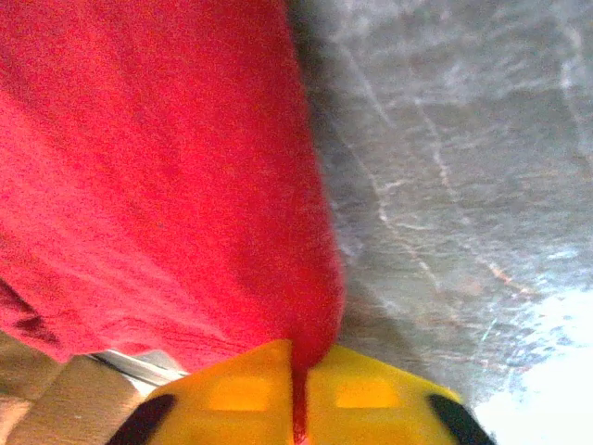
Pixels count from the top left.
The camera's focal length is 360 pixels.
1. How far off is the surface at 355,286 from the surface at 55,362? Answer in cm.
26.2 centimetres
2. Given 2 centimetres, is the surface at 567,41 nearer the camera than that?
No
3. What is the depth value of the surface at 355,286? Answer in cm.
8.0 centimetres
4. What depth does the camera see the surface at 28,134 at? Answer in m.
0.077 metres
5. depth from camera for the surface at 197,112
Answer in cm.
5.7 centimetres
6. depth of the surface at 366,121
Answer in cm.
4.9 centimetres
